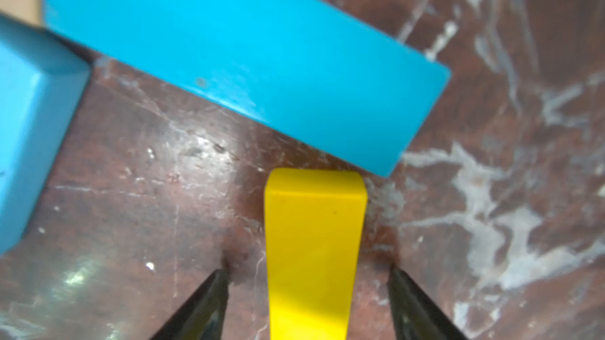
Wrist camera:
<question>Figure out the distance from the fingertips to the yellow leg at pixel (314, 244). Use inches.</question>
<answer>1.3</answer>
